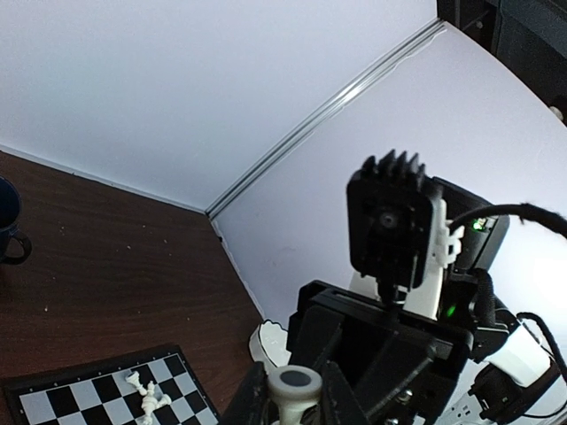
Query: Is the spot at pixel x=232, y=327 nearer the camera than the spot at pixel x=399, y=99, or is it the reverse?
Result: the spot at pixel x=232, y=327
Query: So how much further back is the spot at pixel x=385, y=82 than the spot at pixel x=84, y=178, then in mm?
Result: 274 mm
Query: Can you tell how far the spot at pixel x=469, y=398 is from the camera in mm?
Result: 338 mm
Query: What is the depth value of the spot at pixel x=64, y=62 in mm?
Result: 336 mm
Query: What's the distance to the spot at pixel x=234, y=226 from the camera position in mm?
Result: 881 mm
